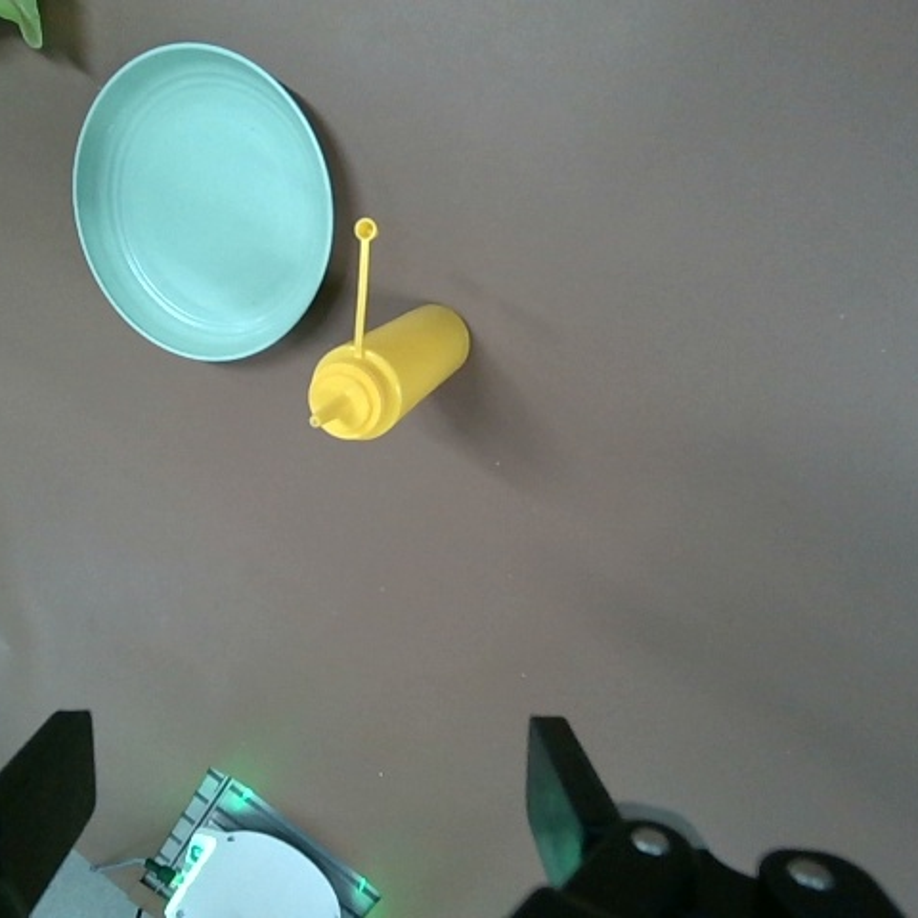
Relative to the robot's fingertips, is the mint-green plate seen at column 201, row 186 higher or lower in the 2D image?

higher

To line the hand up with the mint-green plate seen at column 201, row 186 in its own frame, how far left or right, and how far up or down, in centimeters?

9.7 cm left; 20.7 cm up

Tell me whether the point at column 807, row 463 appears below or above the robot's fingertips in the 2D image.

above

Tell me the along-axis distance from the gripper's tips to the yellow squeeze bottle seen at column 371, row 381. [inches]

7.8 in

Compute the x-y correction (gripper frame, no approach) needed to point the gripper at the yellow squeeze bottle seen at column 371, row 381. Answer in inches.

0.6 in right; 3.0 in up

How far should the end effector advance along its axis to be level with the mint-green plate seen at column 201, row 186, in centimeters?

36.5 cm

